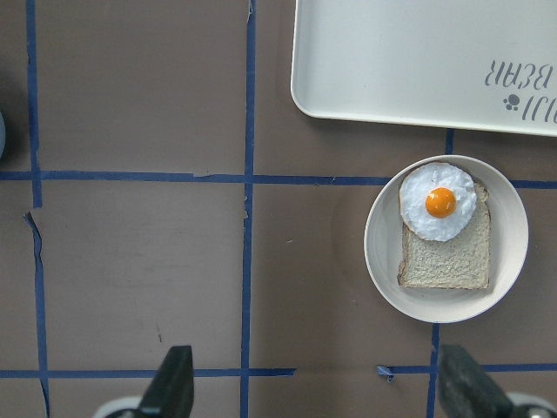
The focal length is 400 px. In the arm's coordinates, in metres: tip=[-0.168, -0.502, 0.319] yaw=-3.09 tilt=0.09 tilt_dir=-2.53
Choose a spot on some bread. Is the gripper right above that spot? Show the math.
Bread: pixel (455, 263)
Where the gripper would land: (272, 242)
Offset right in the image ~ 0.217 m
Offset up in the image ~ -0.030 m
Image right, in the arm's axes = (cos(yaw), sin(yaw)) = (cos(-3.09), sin(-3.09)) = (-0.999, -0.052)
Image up, in the arm's axes = (-sin(yaw), cos(yaw)) = (0.052, -0.999)
Move = offset right * image right + offset up * image up = 0.217 * (-0.999, -0.052) + (-0.030) * (0.052, -0.999) = (-0.218, 0.019) m
Target = tip + move = (-0.168, -0.502) + (-0.218, 0.019) = (-0.386, -0.483) m
Distance to move = sqrt((-0.218)**2 + 0.019**2) = 0.219 m
Lined up (within 0.02 m)? 0.219 >= 0.02, so no
